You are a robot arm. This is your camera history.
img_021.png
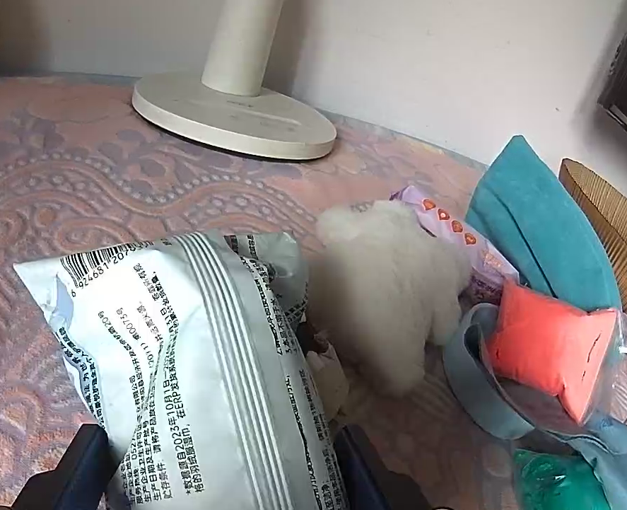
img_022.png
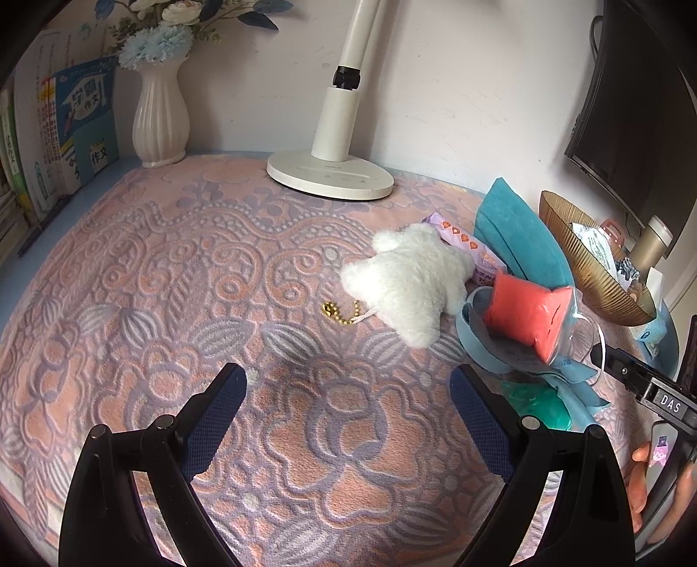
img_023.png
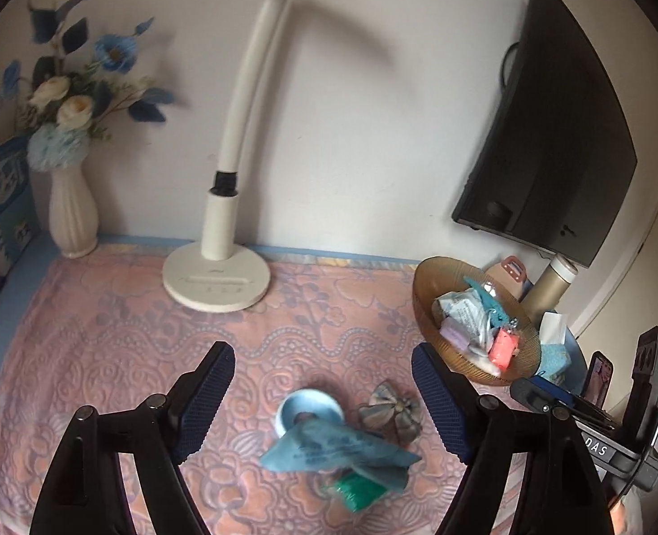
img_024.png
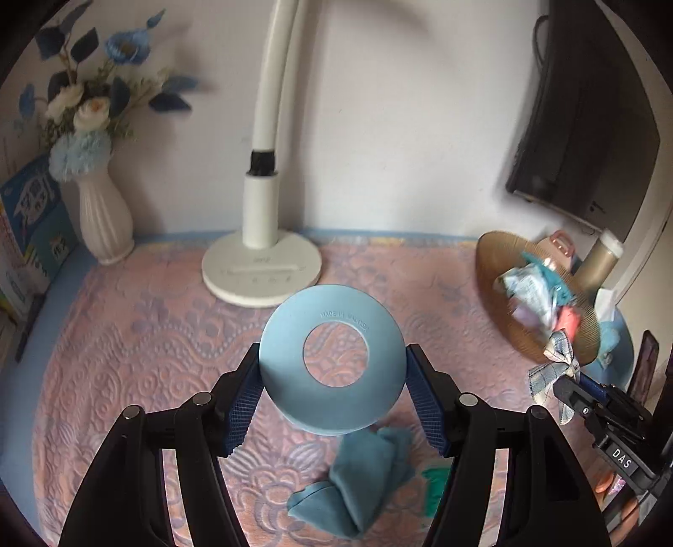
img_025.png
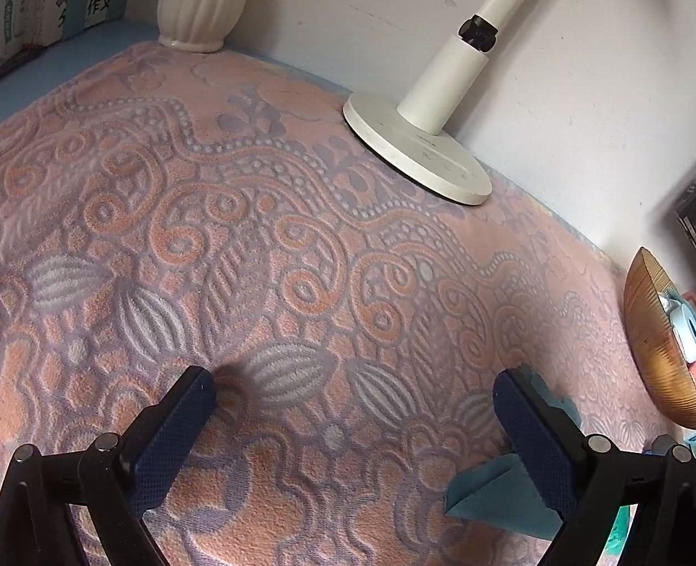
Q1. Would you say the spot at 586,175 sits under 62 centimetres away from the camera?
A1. Yes

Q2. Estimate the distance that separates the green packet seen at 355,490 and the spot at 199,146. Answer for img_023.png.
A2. Roughly 46.1 centimetres

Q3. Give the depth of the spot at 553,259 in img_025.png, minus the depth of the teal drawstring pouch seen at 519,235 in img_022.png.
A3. 13.1 centimetres

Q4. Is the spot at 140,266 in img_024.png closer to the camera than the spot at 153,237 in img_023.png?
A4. Yes

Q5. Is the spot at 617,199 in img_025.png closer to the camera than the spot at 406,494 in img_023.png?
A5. No

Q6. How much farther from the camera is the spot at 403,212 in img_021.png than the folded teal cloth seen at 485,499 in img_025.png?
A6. 9.7 centimetres

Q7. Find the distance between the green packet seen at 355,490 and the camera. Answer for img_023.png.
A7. Roughly 18.0 centimetres

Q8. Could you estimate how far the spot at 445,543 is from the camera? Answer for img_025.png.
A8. Roughly 10.9 centimetres

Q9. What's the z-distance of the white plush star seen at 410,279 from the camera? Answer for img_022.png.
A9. Roughly 16.3 centimetres

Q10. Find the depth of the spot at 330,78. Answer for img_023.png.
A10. Roughly 33.2 centimetres

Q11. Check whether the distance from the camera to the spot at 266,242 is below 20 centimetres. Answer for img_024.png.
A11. No

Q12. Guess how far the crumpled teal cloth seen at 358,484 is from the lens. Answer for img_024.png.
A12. Roughly 14.9 centimetres

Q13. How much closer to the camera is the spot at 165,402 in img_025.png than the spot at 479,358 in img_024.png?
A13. 18.9 centimetres

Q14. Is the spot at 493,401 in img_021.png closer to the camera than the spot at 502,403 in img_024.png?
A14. Yes

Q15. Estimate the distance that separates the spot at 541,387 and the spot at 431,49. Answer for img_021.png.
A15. Roughly 37.2 centimetres

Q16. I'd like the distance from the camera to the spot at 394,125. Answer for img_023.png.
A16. Roughly 40.3 centimetres

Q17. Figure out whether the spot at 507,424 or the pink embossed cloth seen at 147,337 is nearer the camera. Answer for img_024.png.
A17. The spot at 507,424

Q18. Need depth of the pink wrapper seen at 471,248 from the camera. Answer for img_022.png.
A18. Roughly 19.5 centimetres

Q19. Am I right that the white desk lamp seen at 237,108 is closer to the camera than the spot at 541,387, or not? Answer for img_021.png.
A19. No

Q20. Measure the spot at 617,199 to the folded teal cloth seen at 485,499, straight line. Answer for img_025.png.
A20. Roughly 51.4 centimetres

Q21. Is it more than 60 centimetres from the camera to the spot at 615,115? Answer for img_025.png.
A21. No

